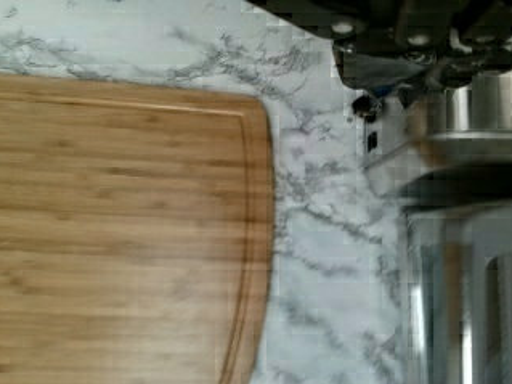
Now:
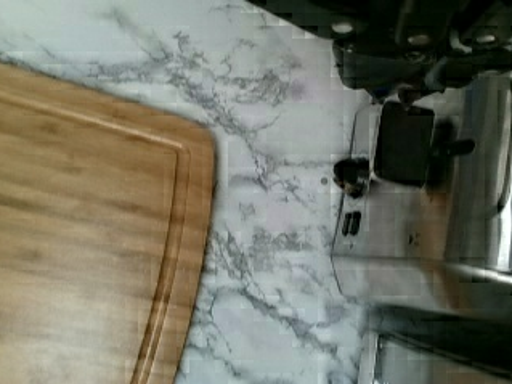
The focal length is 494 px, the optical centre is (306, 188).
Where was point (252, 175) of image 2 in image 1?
[295, 126]
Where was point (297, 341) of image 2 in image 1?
[351, 238]
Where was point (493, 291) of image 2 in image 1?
[457, 144]
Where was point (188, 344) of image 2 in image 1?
[275, 250]
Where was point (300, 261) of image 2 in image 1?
[343, 181]
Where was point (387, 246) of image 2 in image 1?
[394, 143]
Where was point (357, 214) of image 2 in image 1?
[374, 133]
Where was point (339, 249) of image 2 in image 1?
[368, 163]
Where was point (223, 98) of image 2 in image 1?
[264, 75]
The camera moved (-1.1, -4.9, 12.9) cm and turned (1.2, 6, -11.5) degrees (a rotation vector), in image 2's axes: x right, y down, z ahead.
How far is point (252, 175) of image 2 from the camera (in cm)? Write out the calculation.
Same point in image 1: (295, 126)
Lens distortion: small
Corrected for the turn = (295, 126) rotated by (-1.2, -6, 11.5) degrees = (255, 130)
Shift in y = 130 - 175 = -45 px
Pixels from centre = 130 - 188 = -58 px
Depth = (focal length · move down - pixels from centre · move ahead) / shift = (494 · (-4.9) - (-58) · 12.9) / (-45) = (-2420.6 - (-748.2)) / (-45) = -1672.4 / (-45) = 37.2 cm
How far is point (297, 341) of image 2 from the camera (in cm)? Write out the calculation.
Same point in image 1: (351, 238)
Lens distortion: small
Corrected for the turn = (351, 238) rotated by (-1.2, -6, 11.5) degrees = (288, 251)
Shift in y = 251 - 341 = -90 px
Pixels from centre = 251 - 188 = 63 px
Depth = (focal length · move down - pixels from centre · move ahead) / shift = (494 · (-4.9) - 63 · 12.9) / (-90) = (-2420.6 - 812.7) / (-90) = -3233.3 / (-90) = 35.9 cm
